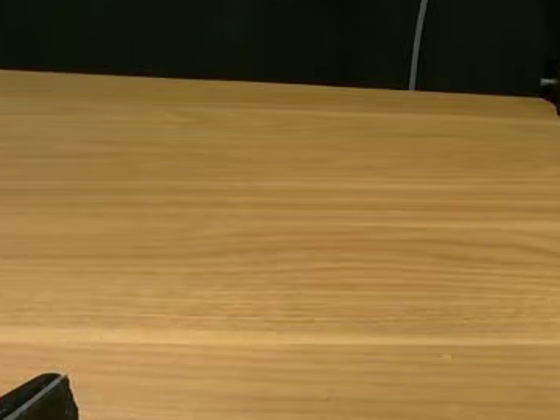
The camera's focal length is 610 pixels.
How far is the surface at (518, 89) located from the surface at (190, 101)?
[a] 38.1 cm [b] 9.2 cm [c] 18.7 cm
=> a
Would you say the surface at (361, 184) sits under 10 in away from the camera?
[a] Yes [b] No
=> b
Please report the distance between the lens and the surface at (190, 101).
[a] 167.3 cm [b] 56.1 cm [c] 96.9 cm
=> b
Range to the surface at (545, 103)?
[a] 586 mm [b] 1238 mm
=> a
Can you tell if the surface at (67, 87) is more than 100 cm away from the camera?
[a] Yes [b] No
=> b
